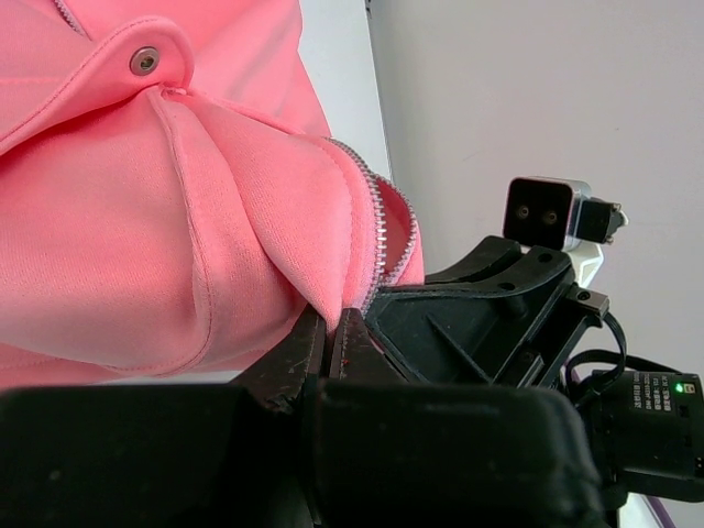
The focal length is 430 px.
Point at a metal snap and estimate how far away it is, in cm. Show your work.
Location: (144, 61)
Edge pixels: (132, 71), (158, 51)
Size in pixels = √((158 - 132)² + (71 - 51)²) = 33 px
Physical size ≈ 1.4 cm
Depth = focal length × physical size / size in pixels = 430 × 1.4 / 33 = 18.2 cm
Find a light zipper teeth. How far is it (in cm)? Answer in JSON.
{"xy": [380, 226], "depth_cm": 15.2}
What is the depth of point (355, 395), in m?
0.035
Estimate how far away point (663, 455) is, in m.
0.225
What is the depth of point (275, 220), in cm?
13.4
